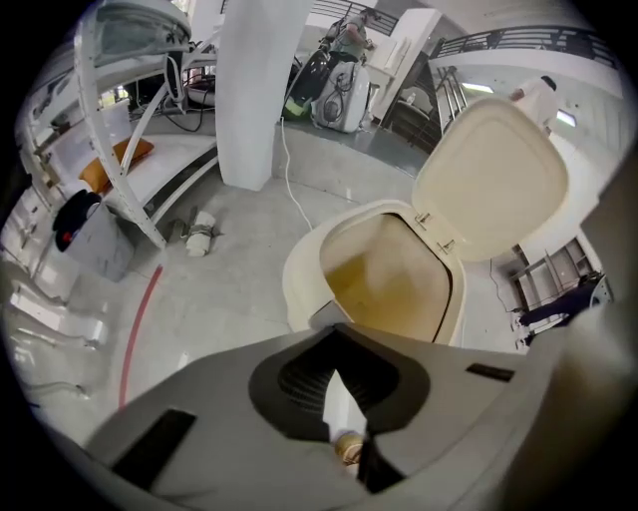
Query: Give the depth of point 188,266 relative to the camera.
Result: 0.388 metres
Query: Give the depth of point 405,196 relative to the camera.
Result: 0.766 metres
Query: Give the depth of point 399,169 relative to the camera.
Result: 0.659 metres
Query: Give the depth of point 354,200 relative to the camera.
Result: 0.826 metres
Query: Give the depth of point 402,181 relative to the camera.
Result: 0.698 metres
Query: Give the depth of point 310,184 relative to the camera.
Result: 0.769 metres
